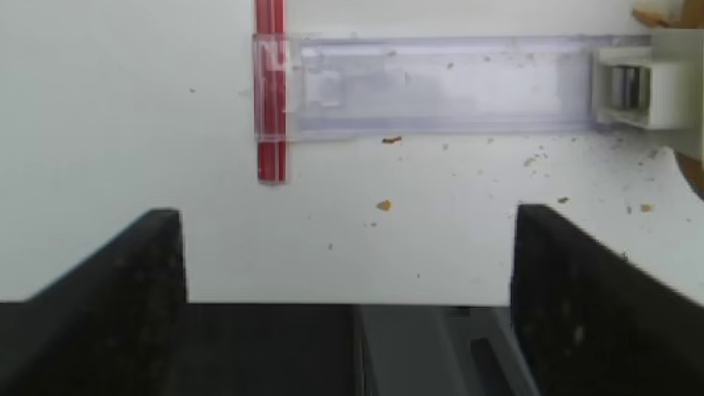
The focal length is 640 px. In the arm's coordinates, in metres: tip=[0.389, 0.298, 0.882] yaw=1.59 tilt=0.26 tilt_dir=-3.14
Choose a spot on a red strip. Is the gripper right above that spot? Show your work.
Red strip: pixel (274, 117)
Where the gripper would land: (343, 143)
Offset right in the image ≈ -0.026 m
Offset up in the image ≈ 0.010 m
Image right, in the arm's axes = (cos(yaw), sin(yaw)) = (cos(1.59), sin(1.59)) = (-0.019, 1.000)
Image up, in the arm's axes = (-sin(yaw), cos(yaw)) = (-1.000, -0.019)
Move = offset right × image right + offset up × image up = -0.026 × (-0.019, 1.000) + 0.010 × (-1.000, -0.019) = (-0.010, -0.026) m
New position = tip + move = (0.389, 0.298) + (-0.010, -0.026) = (0.379, 0.272) m
Length of the move = √((-0.010)² + (-0.026)²) = 0.028 m
Lined up (within 0.02 m)? 0.028 ≥ 0.02, so no
